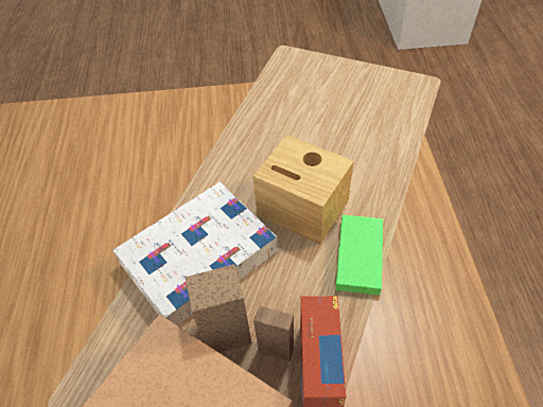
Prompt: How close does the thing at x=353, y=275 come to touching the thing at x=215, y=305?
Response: about 10.9 cm

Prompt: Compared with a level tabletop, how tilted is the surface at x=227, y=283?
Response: about 0 degrees

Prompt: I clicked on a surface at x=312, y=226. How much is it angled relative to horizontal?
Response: about 90 degrees

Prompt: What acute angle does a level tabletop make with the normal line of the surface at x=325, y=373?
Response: about 90 degrees

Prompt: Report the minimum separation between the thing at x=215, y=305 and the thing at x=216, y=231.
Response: about 1.6 cm

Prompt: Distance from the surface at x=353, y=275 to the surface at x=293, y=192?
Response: about 11.8 cm

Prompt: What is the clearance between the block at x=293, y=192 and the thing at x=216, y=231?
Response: about 1.6 cm

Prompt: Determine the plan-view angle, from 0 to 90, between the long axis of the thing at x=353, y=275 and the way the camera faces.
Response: about 12 degrees

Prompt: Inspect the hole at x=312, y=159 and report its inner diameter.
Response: about 2.3 cm

